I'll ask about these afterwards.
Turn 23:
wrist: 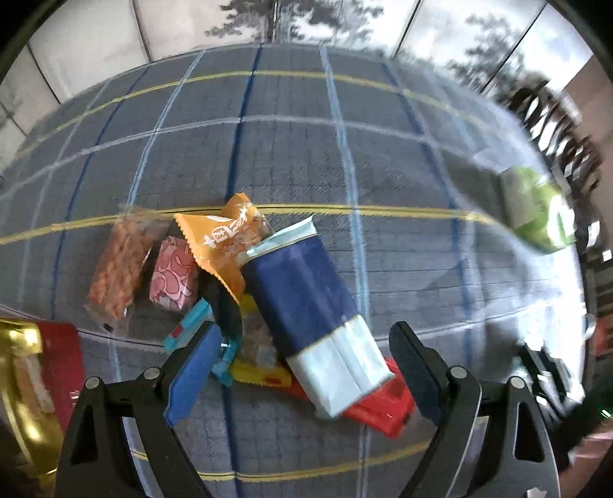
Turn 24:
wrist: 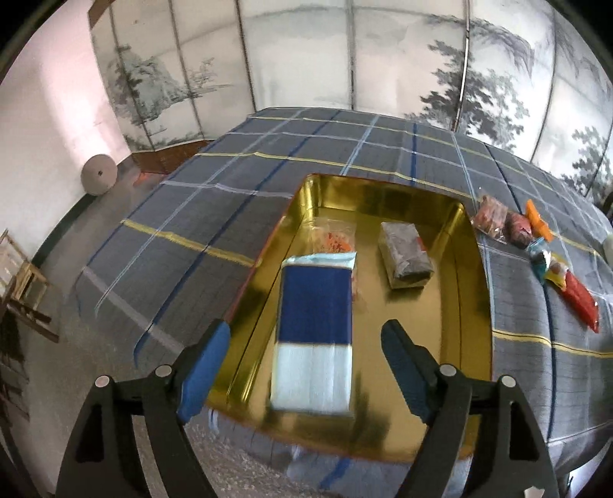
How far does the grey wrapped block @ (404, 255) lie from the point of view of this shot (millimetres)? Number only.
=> 192
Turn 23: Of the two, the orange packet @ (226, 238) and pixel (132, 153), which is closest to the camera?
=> orange packet @ (226, 238)
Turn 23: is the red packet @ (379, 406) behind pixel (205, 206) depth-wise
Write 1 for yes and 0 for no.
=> 0
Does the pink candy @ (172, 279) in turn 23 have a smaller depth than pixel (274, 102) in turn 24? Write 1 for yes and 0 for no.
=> 1
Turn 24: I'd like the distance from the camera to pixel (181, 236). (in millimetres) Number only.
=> 273
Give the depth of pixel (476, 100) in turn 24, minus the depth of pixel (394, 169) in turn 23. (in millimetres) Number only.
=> 413
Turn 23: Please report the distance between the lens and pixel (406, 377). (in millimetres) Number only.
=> 82
